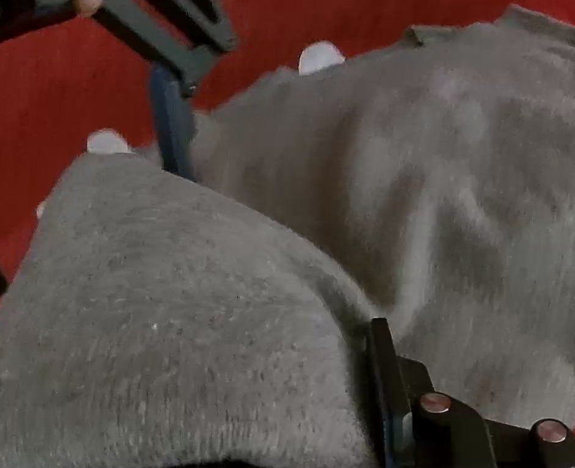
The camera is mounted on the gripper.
So how far away from us is the point at (269,441) in this picture? Report lengths in cm. 6.5 cm
So how far away from us is the point at (265,408) in this picture? Report lengths in cm. 6.9 cm
So how far away from us is the point at (347,4) in this picture? Report lengths in cm. 24.2 cm
So how far away from us is the point at (561,274) in this picture? Report lengths in cm. 11.9 cm
